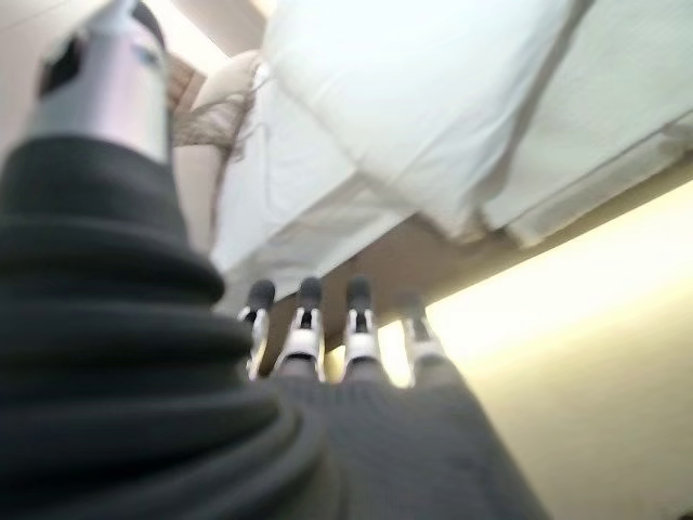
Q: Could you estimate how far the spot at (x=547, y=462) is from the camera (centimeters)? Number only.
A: 60.4
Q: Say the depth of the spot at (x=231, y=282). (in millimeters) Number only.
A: 939
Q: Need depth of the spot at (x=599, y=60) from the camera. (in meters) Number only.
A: 0.515
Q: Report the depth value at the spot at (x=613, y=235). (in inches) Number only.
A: 24.3
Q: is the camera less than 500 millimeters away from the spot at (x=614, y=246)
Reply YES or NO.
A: NO
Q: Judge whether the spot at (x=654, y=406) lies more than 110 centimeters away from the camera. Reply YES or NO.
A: NO
